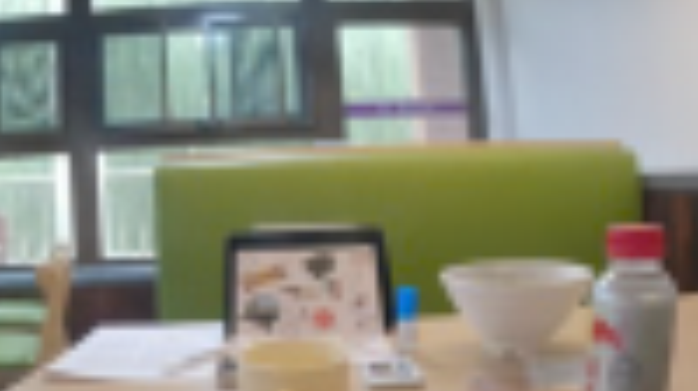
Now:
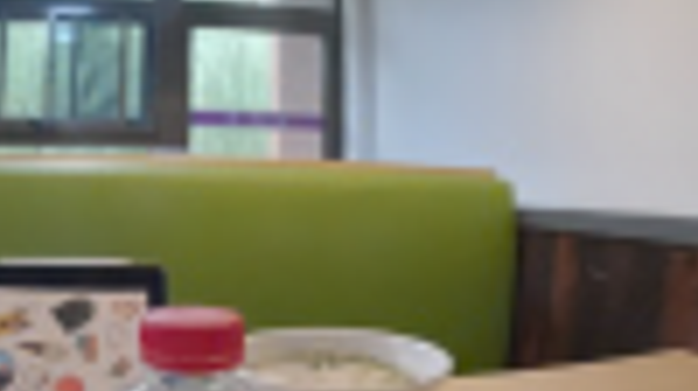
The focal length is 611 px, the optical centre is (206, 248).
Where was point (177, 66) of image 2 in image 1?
[329, 63]
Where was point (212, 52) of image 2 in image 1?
[354, 47]
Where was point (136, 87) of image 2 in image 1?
[292, 85]
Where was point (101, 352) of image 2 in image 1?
[344, 291]
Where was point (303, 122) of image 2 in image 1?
[447, 107]
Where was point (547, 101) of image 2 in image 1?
[660, 76]
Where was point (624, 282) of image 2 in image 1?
out of view
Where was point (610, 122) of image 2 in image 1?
out of view
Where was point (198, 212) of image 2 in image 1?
[382, 191]
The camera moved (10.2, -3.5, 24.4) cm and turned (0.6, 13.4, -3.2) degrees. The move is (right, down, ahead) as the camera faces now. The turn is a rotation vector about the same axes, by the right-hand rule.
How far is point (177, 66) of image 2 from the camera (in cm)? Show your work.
Match in image 1: (329, 63)
Lens distortion: too large to triangulate
Estimated depth ≈ 293.9 cm
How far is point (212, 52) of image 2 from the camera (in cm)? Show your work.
Match in image 1: (354, 47)
Lens distortion: too large to triangulate
Estimated depth ≈ 296.5 cm
